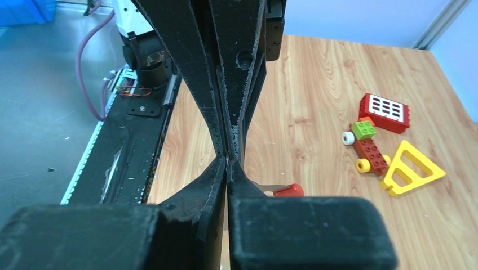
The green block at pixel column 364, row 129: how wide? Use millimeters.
40
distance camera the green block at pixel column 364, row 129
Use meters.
0.478
